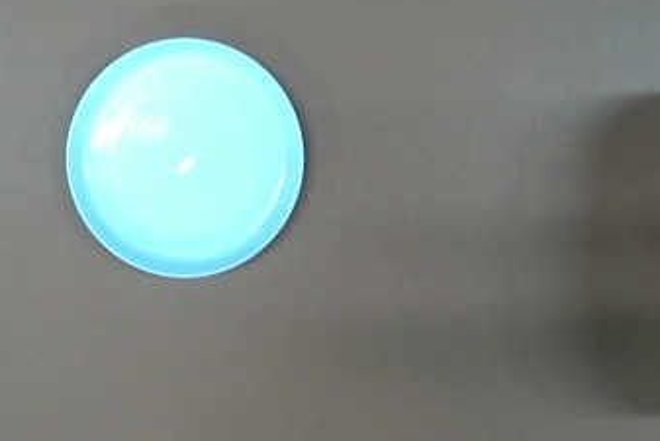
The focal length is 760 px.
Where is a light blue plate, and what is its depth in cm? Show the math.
Position in the image: (187, 136)
Opposite edges: (186, 38), (186, 277)
Size in the image = 277 - 38 = 239 px
Actual size: about 18.7 cm
Depth = focal length * actual size / size in the image = 760 * 18.7 / 239 = 59.5 cm
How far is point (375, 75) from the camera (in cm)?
60.0
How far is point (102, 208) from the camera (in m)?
0.606
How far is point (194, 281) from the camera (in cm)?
61.5
